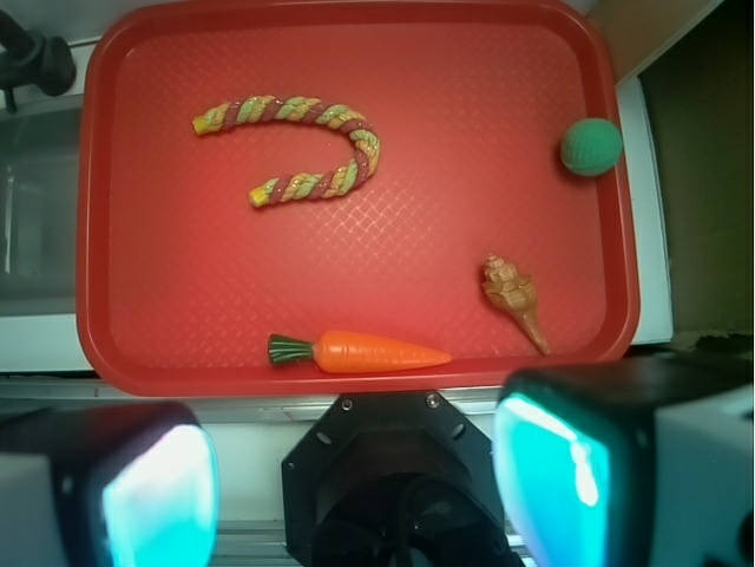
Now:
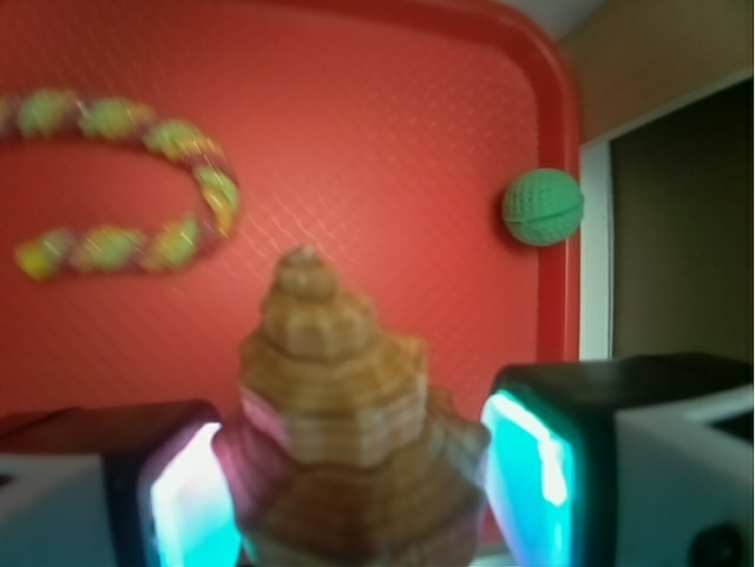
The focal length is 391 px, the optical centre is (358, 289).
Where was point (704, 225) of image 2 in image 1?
[713, 124]
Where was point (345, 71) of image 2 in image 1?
[437, 59]
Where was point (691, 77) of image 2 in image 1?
[675, 21]
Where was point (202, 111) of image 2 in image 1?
[349, 98]
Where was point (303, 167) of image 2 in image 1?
[417, 124]
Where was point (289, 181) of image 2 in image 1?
[409, 135]
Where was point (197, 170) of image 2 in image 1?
[353, 132]
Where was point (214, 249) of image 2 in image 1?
[365, 182]
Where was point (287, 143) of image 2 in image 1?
[405, 111]
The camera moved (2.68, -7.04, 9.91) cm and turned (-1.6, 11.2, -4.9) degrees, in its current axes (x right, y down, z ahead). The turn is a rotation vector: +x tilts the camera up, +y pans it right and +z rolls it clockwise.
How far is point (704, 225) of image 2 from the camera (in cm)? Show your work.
Match in image 1: (713, 124)
Lens distortion: too large to triangulate
Estimated depth ≈ 18.9 cm
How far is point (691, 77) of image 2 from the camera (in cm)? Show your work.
Match in image 1: (675, 21)
Lens distortion: too large to triangulate
Estimated depth ≈ 15.2 cm
